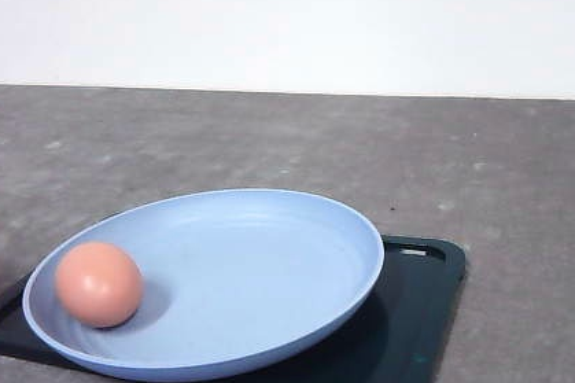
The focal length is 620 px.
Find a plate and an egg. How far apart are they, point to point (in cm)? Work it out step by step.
Plate: at (255, 272), depth ≈ 38.5 cm
Egg: at (98, 279), depth ≈ 32.2 cm
Offset in the image plane ≈ 7.0 cm
Depth offset = 38.5 - 32.2 = 6.3 cm
Total distance = √(offset in the image plane² + depth offset²) = √(7.0² + 6.3²) = 9.4 cm
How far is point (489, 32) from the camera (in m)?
0.65
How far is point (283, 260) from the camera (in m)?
0.39
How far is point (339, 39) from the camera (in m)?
0.69
